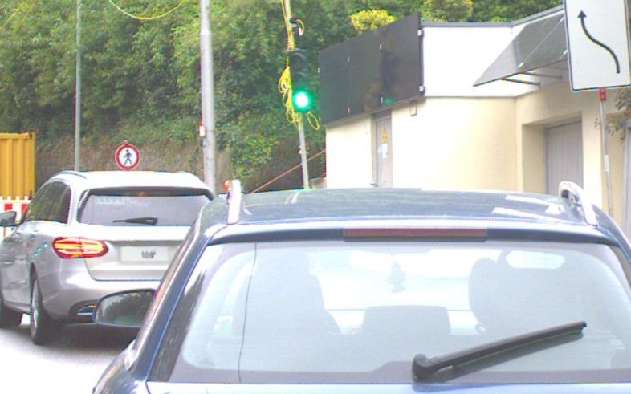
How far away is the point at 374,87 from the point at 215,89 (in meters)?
9.44

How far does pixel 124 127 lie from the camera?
180 ft

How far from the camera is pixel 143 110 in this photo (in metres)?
54.2

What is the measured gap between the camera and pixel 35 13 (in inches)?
2203

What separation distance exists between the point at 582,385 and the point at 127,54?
47.4 metres

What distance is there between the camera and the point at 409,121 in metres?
39.2

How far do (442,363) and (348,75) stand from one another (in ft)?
138

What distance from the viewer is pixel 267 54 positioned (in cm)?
4774

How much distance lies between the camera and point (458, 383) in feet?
20.0

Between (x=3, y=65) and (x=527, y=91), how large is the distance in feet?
73.5

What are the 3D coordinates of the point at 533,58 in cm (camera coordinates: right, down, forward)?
(296, -186, 3733)

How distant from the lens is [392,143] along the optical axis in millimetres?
39843

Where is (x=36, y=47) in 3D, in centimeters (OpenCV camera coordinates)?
(-564, -300, 5604)

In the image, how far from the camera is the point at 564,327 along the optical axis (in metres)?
6.78

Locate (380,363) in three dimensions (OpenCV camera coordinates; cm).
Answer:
(15, 37, 613)

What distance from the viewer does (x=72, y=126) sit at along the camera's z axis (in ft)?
187
